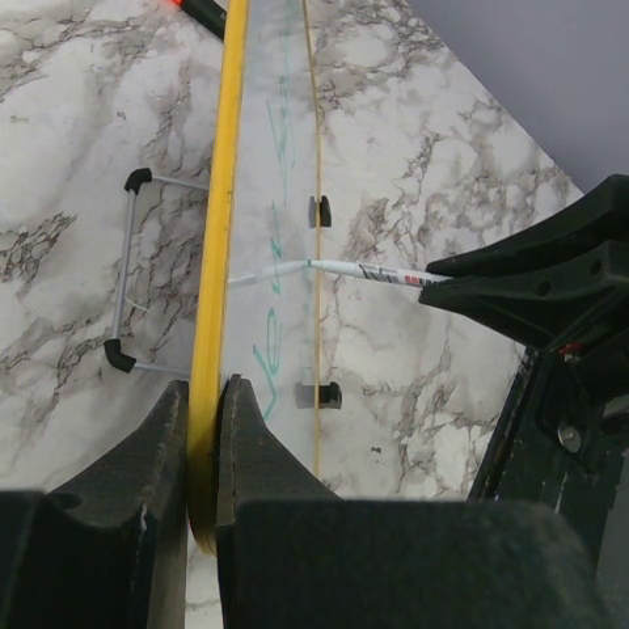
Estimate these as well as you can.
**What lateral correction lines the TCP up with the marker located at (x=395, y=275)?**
Right by 10.9 cm

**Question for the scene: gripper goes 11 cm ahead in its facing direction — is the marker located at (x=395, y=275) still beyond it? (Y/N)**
Y

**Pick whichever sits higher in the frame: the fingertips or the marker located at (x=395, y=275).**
The marker located at (x=395, y=275)

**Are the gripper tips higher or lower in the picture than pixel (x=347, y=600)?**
Higher

